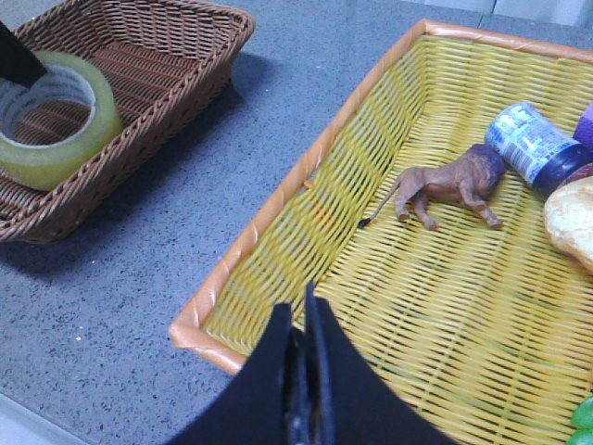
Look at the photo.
Q: So is pixel (142, 133) further from the camera than 770 mm, would you say?
A: No
Q: which one is more distant pixel (499, 164) or pixel (139, 331)
A: pixel (499, 164)
Q: What's the distance to pixel (352, 377) from the camera position (mm)? Just the number.
A: 78
Q: Of pixel (125, 192) and pixel (212, 370), is the latter farther from the camera?
A: No
Q: Taking 200 mm as the threshold, is pixel (213, 67) beyond it from the camera?
A: Yes
